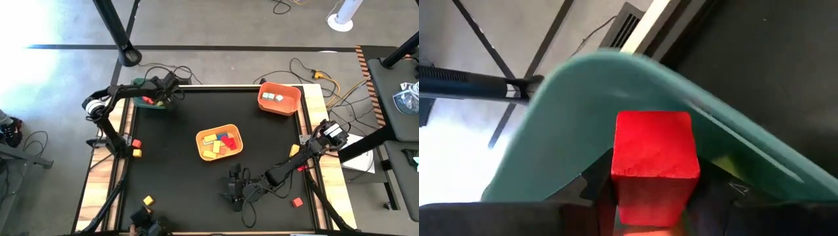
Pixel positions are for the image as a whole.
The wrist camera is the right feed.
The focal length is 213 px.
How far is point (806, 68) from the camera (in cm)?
10.4
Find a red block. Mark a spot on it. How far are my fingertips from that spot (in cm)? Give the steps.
Where the fingertips would meet: at (649, 157), depth: about 11.0 cm
Red block: at (654, 154), depth: about 7.6 cm
Ahead = object depth - fingertip depth = 7.6 - 11.0 = -3.4 cm
Right of the fingertips: about -0.1 cm
Down from the fingertips: about -0.7 cm
Total distance = sqrt(ahead^2 + right^2 + down^2) = sqrt((-3.4)^2 + (-0.1)^2 + (-0.7)^2) = 3.5 cm
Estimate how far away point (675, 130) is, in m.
0.082
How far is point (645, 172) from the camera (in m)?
0.072
